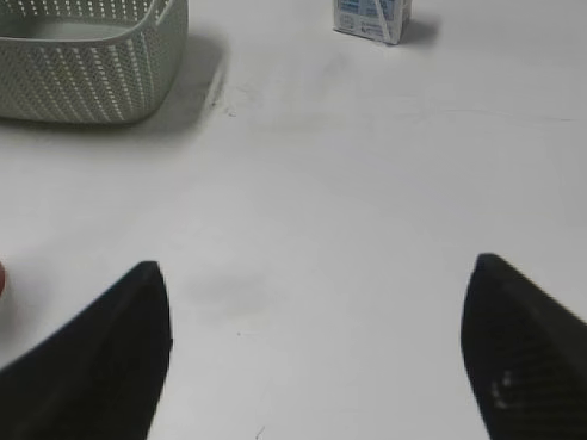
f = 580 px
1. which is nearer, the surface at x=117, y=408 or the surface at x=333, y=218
surface at x=117, y=408
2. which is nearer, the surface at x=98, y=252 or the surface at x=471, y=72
surface at x=98, y=252
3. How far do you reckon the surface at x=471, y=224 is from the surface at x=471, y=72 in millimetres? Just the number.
158
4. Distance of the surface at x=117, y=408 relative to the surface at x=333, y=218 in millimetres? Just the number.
308
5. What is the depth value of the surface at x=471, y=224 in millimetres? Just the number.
386
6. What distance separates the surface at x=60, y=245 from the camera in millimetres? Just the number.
403
